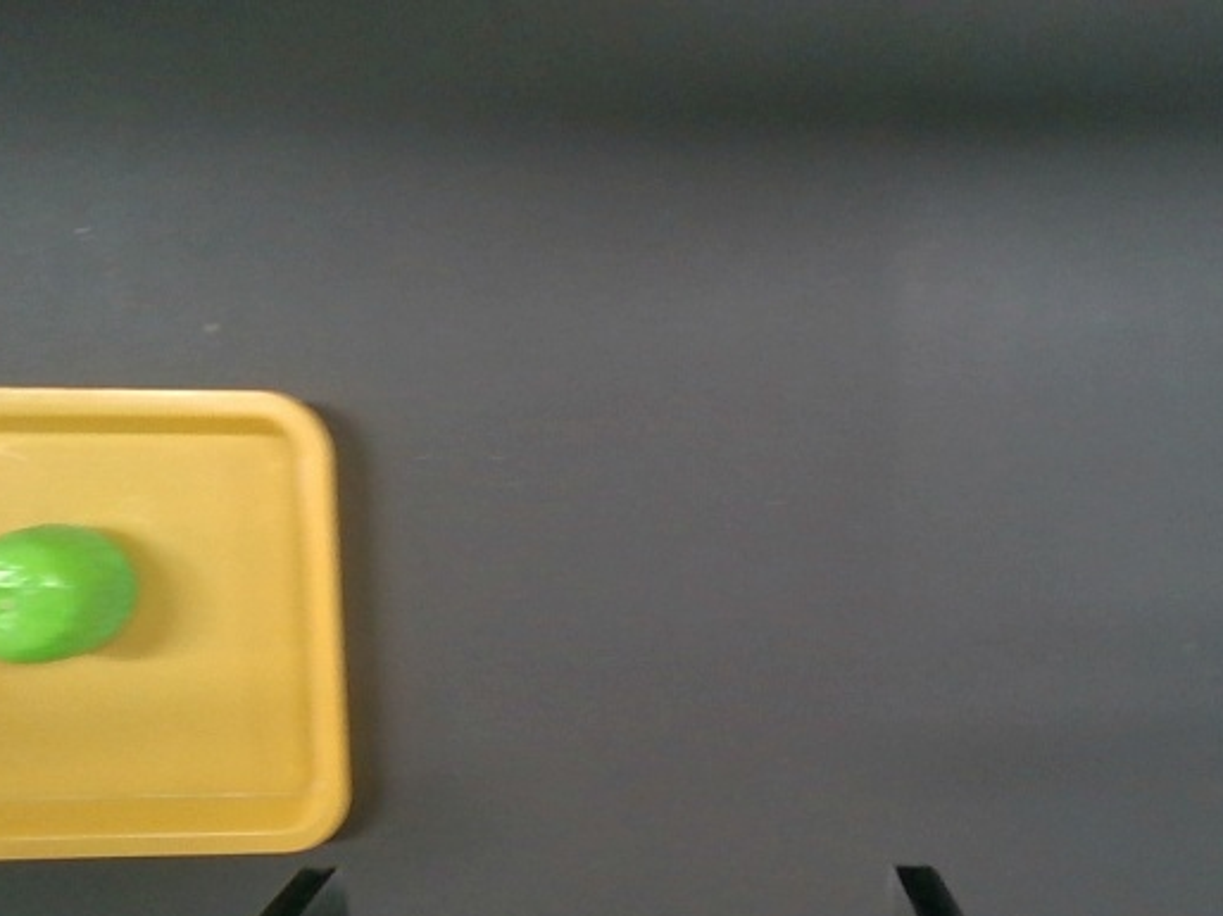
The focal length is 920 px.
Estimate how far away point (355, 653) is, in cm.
55.0
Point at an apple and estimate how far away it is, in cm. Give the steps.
Pixel: (46, 595)
Endpoints: (42, 526), (42, 662)
Size in the image = 662 - 526 = 136 px
Actual size: about 7.2 cm
Depth = focal length * actual size / size in the image = 920 * 7.2 / 136 = 48.7 cm
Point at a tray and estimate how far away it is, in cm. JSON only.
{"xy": [251, 474], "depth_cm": 52.9}
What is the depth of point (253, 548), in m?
0.54
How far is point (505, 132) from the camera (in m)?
0.51
